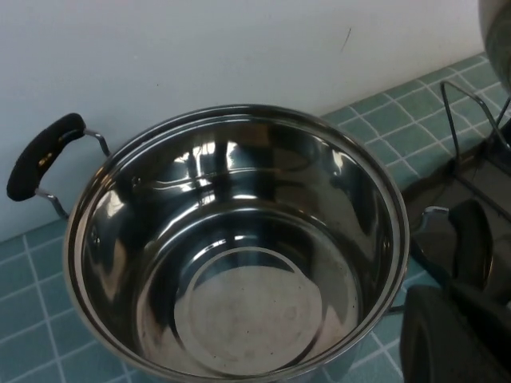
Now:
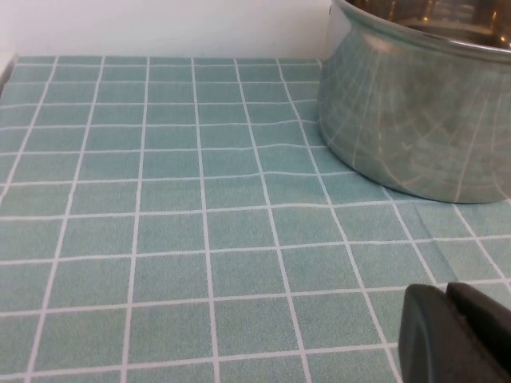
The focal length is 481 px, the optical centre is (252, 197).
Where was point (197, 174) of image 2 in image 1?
out of view
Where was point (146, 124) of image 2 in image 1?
out of view
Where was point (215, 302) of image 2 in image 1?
out of view
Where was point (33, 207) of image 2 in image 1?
out of view
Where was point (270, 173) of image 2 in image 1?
out of view
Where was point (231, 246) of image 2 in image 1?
out of view
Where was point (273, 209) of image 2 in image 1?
out of view
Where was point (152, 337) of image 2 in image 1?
out of view
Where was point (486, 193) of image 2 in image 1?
out of view
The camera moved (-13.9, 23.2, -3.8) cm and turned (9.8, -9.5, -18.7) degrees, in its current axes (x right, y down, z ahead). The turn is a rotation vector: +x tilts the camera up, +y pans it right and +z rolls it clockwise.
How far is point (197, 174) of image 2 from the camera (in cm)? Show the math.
In image 1: out of view, so can't triangulate
Depth ≈ 40.1 cm
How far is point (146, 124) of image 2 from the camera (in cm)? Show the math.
In image 1: out of view, so can't triangulate
Depth ≈ 45.6 cm
